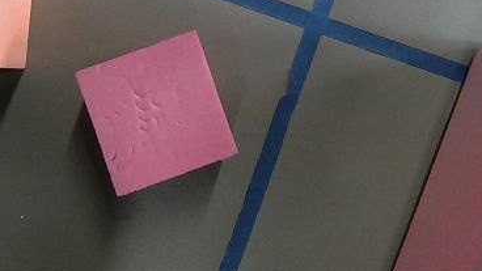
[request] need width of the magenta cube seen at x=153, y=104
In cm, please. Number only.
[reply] 5.9
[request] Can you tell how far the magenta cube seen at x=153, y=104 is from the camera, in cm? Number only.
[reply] 28.1
